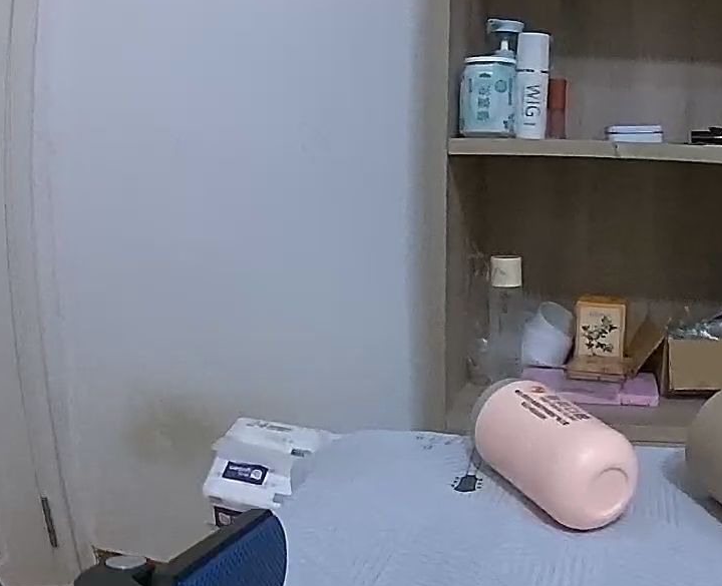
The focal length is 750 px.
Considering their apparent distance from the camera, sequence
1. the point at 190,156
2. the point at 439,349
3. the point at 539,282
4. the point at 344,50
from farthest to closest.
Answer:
the point at 190,156 → the point at 344,50 → the point at 539,282 → the point at 439,349

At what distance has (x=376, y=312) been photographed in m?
1.226

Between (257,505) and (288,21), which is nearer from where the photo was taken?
(257,505)

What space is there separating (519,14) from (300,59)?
1.258 ft

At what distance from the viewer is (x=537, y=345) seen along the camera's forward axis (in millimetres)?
962

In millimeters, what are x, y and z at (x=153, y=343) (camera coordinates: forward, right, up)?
(1365, -391, -88)

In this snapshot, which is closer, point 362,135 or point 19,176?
point 362,135

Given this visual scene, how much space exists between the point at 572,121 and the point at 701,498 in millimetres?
699

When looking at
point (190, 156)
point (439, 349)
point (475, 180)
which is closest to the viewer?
point (439, 349)

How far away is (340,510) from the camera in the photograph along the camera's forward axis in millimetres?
425

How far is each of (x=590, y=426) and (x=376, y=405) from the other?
0.877 meters

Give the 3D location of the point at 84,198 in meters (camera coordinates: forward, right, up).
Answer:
(1.358, -0.534, 0.182)

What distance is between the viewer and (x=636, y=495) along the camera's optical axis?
0.422 meters

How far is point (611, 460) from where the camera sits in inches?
14.65

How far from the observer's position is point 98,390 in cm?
141.9

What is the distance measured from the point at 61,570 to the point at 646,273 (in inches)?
49.92

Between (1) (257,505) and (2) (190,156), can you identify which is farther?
(2) (190,156)

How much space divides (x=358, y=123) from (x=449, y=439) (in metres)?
0.767

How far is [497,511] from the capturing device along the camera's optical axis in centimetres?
41.4

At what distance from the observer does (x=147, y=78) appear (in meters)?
1.288

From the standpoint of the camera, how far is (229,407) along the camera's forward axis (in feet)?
4.404

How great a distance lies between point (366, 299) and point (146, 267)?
1.398ft

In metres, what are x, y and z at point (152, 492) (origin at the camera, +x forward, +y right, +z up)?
(1.428, -0.429, -0.387)
